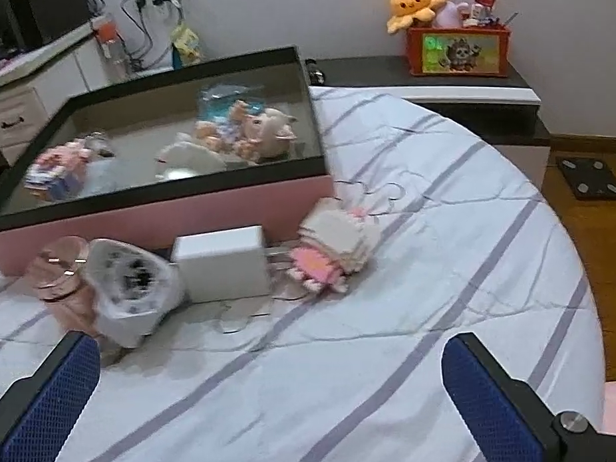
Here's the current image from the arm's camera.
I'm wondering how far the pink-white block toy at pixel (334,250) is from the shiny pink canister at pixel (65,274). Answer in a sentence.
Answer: In the real scene, the shiny pink canister and the pink-white block toy are separated by 154 millimeters, point to point.
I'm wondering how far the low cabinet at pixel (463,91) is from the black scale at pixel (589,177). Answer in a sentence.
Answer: In the real scene, the black scale and the low cabinet are separated by 729 millimeters, point to point.
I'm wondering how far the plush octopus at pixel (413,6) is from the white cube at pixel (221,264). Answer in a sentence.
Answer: In the real scene, the white cube and the plush octopus are separated by 1161 millimeters, point to point.
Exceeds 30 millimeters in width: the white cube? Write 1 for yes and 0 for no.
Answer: 1
